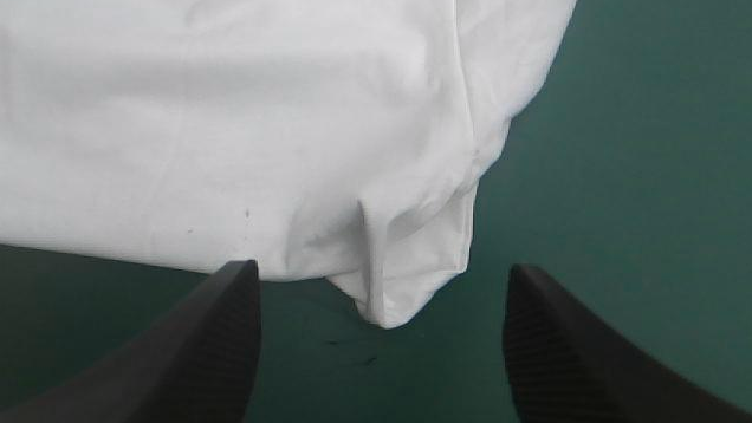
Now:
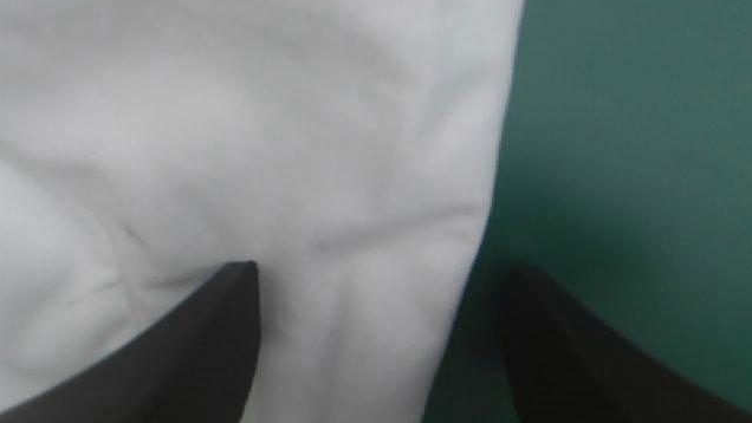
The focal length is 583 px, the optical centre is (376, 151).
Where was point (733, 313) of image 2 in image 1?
out of view
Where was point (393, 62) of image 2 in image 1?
out of view
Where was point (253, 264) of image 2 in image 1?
on the gripper
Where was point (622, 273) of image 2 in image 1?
out of view
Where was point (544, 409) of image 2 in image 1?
on the gripper
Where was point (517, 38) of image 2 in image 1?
out of view
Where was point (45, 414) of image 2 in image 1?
on the gripper
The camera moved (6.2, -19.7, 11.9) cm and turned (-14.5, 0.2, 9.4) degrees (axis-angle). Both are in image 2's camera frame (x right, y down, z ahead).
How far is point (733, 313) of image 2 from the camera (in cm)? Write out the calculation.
Match in image 1: out of view, so can't triangulate
Depth by eye ≈ 12.5 cm
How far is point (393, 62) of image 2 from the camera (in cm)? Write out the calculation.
Match in image 1: out of view, so can't triangulate
Depth by eye ≈ 12.1 cm
